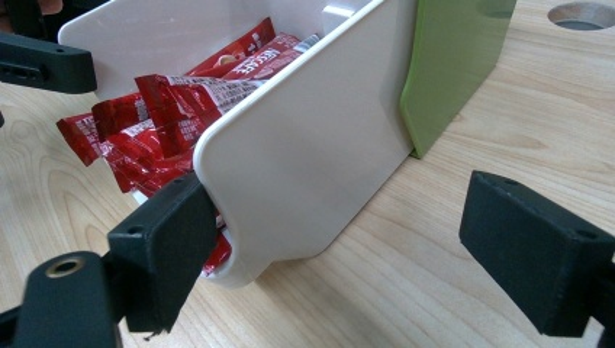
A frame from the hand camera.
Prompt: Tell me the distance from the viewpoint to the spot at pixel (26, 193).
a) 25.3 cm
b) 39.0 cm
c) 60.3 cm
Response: a

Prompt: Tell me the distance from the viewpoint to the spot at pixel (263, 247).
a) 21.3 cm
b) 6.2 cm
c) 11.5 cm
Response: c

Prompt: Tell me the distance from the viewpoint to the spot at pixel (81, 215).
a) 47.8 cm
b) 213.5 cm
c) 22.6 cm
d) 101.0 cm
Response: c

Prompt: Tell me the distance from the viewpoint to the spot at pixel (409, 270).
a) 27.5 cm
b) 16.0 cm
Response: b

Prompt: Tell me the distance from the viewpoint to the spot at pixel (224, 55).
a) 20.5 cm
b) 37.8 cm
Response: a

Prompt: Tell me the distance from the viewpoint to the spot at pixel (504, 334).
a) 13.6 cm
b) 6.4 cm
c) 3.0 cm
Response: a

